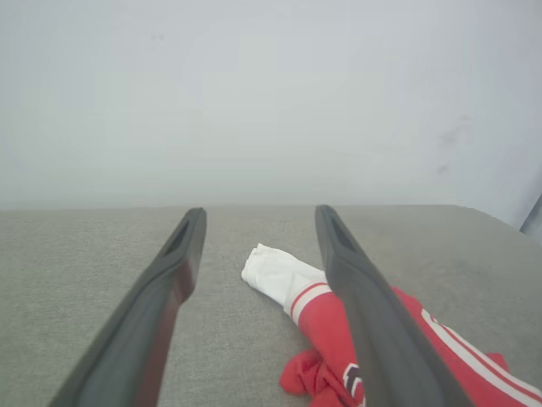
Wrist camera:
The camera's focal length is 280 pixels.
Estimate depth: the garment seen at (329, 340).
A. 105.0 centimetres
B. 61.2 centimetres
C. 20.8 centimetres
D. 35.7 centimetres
C

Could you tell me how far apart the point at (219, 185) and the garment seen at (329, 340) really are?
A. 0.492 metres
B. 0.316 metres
A

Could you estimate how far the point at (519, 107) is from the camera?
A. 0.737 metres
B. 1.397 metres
A

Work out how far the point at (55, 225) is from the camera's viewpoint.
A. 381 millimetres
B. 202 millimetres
A

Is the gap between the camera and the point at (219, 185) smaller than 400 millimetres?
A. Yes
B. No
B

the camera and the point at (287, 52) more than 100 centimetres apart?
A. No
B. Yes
A

